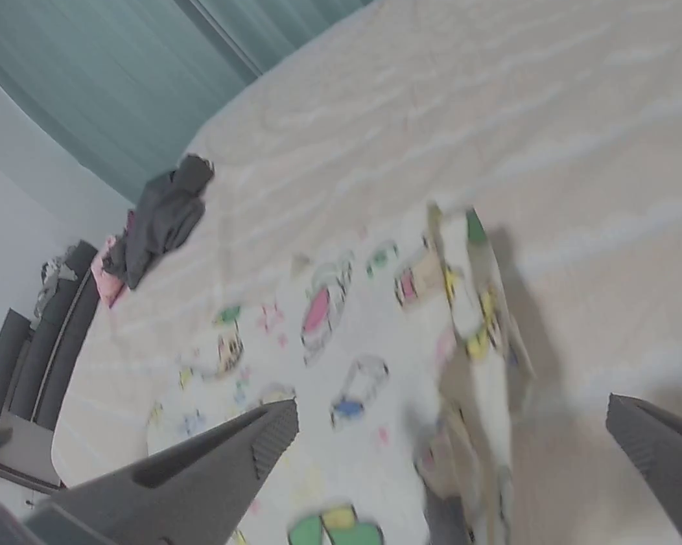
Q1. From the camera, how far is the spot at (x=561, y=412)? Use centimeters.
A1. 12.4cm.

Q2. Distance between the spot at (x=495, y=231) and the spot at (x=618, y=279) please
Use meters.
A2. 0.082m.

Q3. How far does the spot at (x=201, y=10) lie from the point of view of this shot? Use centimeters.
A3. 128.8cm.

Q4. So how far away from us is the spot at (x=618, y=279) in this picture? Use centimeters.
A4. 12.8cm.

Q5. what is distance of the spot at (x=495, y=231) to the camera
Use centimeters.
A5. 19.3cm.

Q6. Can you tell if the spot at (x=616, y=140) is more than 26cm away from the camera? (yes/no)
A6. No.

